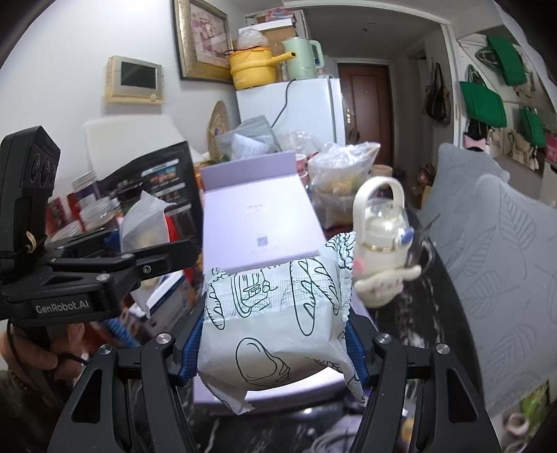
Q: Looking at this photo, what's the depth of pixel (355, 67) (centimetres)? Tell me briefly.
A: Pixel (355, 67) is at a depth of 257.5 centimetres.
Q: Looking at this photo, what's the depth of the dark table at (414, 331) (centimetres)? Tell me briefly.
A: The dark table at (414, 331) is at a depth of 25.3 centimetres.
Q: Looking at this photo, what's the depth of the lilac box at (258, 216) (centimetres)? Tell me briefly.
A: The lilac box at (258, 216) is at a depth of 41.7 centimetres.
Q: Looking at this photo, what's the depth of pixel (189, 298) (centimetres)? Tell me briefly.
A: Pixel (189, 298) is at a depth of 35.7 centimetres.
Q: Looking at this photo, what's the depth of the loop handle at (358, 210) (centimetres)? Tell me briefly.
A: The loop handle at (358, 210) is at a depth of 24.5 centimetres.
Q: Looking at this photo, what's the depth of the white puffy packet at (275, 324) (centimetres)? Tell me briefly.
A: The white puffy packet at (275, 324) is at a depth of 7.1 centimetres.
